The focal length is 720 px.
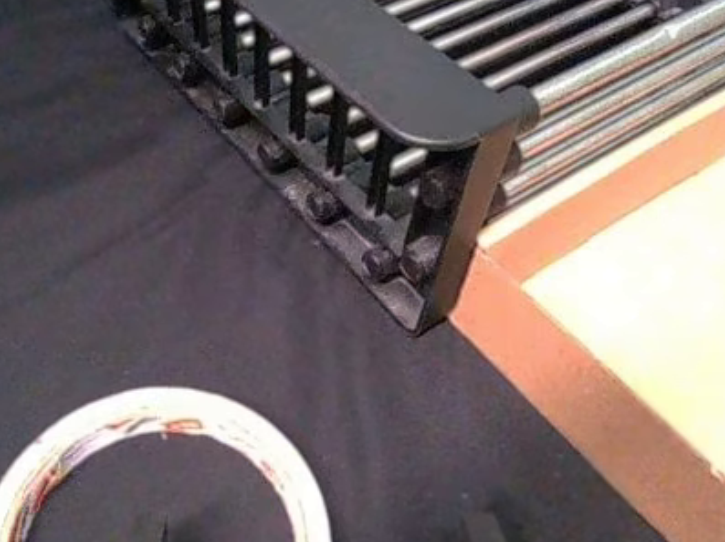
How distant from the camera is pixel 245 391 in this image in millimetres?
220

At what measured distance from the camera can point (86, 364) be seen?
0.722 feet

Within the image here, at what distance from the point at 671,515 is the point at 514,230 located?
0.090 m

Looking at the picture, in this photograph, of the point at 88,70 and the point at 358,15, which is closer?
the point at 358,15

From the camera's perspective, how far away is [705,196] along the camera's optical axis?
0.295 meters

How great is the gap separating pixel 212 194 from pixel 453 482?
0.139m

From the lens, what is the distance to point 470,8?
0.345m

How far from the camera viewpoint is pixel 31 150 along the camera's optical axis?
0.919ft

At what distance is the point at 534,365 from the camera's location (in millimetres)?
221

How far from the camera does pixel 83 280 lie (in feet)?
0.792

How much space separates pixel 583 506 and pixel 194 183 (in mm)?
177

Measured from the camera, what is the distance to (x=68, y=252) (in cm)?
24.9

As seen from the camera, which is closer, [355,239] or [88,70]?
[355,239]

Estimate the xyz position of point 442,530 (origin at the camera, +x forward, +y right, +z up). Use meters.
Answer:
(0.199, 0.022, -0.072)

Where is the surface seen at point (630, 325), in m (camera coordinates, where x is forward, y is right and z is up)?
(0.251, 0.090, -0.019)

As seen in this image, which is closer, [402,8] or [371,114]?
[371,114]

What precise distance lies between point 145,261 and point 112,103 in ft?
0.301

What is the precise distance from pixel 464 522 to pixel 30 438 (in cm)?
12.7

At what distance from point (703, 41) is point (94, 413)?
0.731 ft

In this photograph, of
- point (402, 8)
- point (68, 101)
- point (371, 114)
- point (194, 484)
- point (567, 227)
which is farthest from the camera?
point (402, 8)

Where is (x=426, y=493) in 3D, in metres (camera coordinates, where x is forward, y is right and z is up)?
(0.205, 0.018, -0.064)

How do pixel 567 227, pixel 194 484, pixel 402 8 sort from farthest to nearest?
pixel 402 8 > pixel 567 227 > pixel 194 484

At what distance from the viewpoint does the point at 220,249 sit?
25.6 cm
